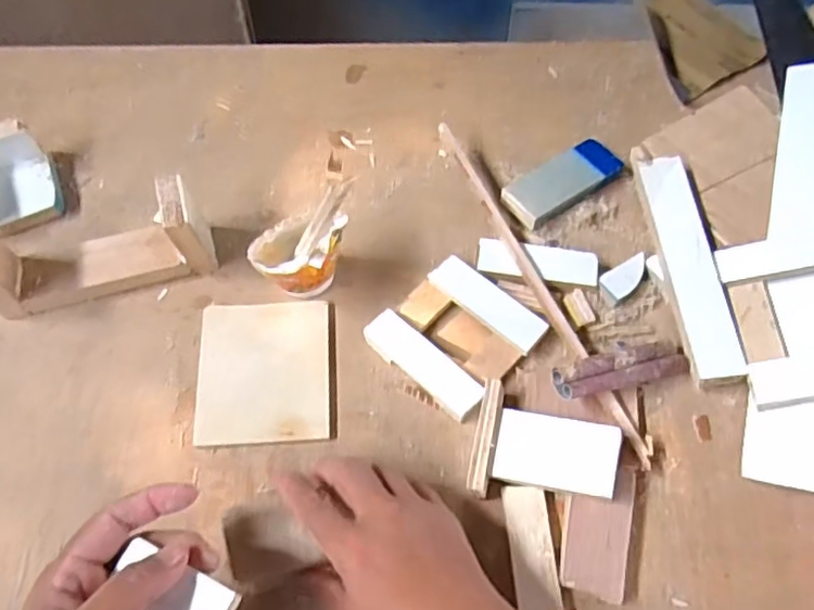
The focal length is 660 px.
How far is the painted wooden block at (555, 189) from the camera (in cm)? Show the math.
Opposite edges: (511, 213), (610, 150)
Real size ≈ 9.2 cm
Apparent size = √((610 - 511)² + (213 - 150)²) = 117 px
Distance from the camera = focal length · real size / apparent size = 660 · 9.2 / 117 = 51.9 cm
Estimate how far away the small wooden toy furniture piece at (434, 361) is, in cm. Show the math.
Opposite edges: (497, 286), (409, 377)
Real size ≈ 9.0 cm
Apparent size = √((497 - 409)² + (377 - 286)²) = 127 px
Distance from the camera = focal length · real size / apparent size = 660 · 9.0 / 127 = 46.8 cm
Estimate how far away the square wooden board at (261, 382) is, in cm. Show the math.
Opposite edges: (261, 303), (261, 444)
Real size ≈ 9.9 cm
Apparent size = 444 - 303 = 141 px
Distance from the camera = focal length · real size / apparent size = 660 · 9.9 / 141 = 46.3 cm
